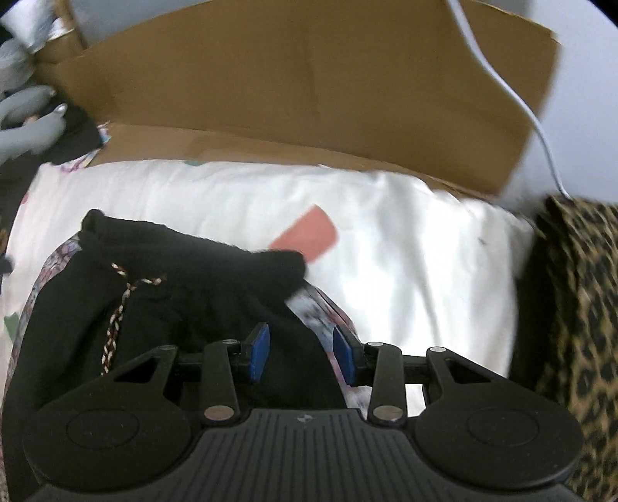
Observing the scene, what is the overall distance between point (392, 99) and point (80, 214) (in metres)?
0.467

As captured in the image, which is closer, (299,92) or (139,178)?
(299,92)

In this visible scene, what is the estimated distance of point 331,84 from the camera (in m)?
0.265

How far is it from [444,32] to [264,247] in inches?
10.32

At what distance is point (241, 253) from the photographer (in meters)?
0.248

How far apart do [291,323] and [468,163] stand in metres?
0.244

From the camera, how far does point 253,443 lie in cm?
4.8

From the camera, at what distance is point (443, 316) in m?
0.220

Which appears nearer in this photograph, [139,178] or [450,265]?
[450,265]

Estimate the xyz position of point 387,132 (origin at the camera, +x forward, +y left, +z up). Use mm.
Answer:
(283, -88, 142)

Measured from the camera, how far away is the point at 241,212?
308mm

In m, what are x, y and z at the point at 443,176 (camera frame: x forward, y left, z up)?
(0.292, -0.156, 0.097)

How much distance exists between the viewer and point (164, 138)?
44.7 centimetres

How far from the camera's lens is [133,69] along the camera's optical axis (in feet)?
1.196

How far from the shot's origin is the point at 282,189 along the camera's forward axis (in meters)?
0.313

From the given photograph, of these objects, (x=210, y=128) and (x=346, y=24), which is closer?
(x=346, y=24)

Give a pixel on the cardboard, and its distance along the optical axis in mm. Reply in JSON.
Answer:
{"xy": [309, 77], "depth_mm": 271}

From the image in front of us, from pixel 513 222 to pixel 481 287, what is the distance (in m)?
0.100
